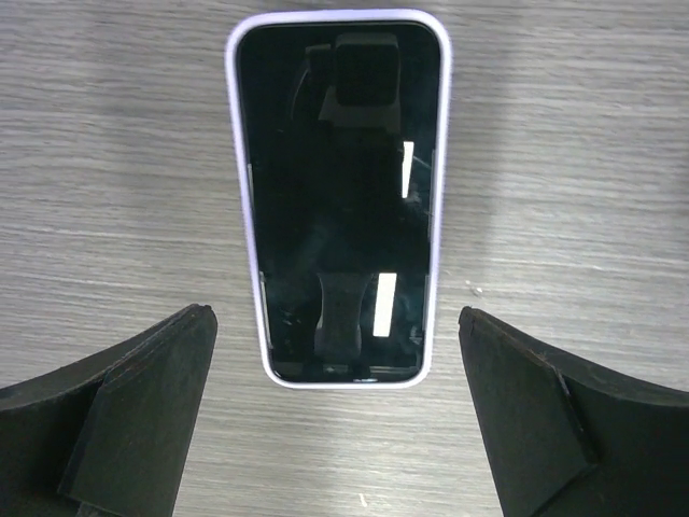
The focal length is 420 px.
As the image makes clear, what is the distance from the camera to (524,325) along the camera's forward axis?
19.1 centimetres

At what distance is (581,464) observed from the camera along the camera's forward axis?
7.5cm

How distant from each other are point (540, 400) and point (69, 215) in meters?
0.190

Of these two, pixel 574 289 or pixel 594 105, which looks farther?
pixel 574 289

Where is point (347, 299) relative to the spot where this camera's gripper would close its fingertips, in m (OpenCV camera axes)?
(0.004, -0.002, 0.031)

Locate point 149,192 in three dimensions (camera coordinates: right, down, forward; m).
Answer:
(-0.081, -0.028, 0.174)

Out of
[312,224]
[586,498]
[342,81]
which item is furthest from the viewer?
[312,224]

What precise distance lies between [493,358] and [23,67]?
0.636 ft

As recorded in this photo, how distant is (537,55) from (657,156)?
0.202ft

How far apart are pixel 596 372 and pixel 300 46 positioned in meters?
0.127

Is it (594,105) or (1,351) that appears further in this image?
(1,351)

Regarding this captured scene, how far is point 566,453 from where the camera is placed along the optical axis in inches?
3.13

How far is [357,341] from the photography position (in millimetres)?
186

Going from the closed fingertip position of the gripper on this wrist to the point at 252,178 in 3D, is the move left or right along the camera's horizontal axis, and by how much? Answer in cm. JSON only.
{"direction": "left", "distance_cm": 3.2}

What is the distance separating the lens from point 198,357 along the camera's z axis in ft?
0.430

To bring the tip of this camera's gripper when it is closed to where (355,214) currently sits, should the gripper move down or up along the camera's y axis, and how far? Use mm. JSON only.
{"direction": "up", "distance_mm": 36}

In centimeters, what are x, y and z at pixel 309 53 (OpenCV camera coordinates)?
(-1.2, -6.9, 14.1)

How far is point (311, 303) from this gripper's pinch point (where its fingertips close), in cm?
3.2

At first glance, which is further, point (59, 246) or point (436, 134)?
point (59, 246)

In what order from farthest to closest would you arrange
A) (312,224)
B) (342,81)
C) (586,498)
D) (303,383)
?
(303,383)
(312,224)
(342,81)
(586,498)

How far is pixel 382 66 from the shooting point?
143 mm

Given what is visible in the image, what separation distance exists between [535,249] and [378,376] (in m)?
0.087

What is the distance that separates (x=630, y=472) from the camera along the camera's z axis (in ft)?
0.210

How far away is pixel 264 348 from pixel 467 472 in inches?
5.25

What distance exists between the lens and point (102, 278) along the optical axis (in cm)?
19.1

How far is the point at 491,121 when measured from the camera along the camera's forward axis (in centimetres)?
15.7

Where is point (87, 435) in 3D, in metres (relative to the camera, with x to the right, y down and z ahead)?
(-0.045, 0.031, 0.073)
